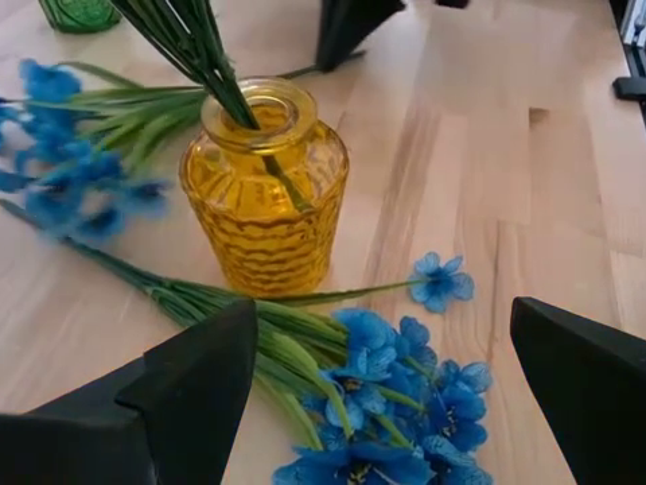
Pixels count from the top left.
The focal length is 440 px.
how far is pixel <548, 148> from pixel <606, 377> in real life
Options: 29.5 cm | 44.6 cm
29.5 cm
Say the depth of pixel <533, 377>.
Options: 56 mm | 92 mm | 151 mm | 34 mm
92 mm
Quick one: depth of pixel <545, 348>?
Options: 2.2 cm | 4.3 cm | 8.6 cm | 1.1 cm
8.6 cm
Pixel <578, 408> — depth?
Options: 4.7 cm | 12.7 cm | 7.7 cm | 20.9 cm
7.7 cm
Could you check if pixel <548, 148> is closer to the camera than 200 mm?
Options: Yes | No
No
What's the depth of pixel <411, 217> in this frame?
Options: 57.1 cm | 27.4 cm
27.4 cm
